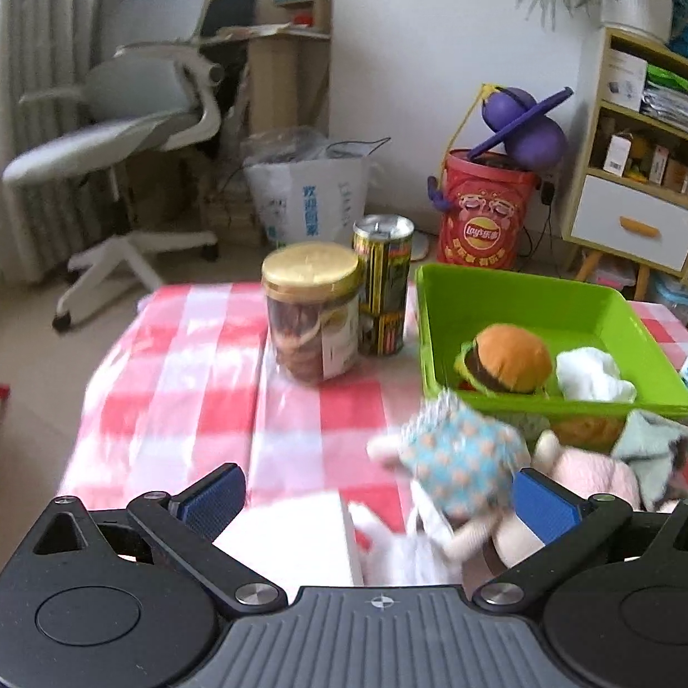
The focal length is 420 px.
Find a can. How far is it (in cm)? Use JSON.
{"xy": [383, 290], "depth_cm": 36.6}
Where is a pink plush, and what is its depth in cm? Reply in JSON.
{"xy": [589, 473], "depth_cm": 24.5}
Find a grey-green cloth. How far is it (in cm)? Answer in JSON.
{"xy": [656, 445], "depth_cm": 23.8}
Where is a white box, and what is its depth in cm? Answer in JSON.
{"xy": [294, 540], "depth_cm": 21.6}
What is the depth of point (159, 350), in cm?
40.5
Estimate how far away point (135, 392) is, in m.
0.359
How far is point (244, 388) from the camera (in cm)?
37.2
